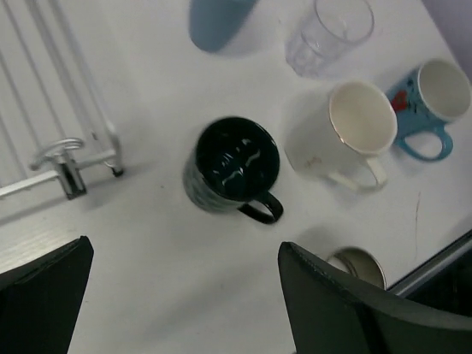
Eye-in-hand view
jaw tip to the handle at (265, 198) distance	21.0 cm.
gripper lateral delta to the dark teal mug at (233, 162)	Right 4.7 cm.
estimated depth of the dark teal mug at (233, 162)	39.9 cm.
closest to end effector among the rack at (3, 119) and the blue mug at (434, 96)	The rack.
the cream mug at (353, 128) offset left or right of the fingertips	Right 18.2 cm.
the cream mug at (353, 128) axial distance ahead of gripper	23.3 cm.
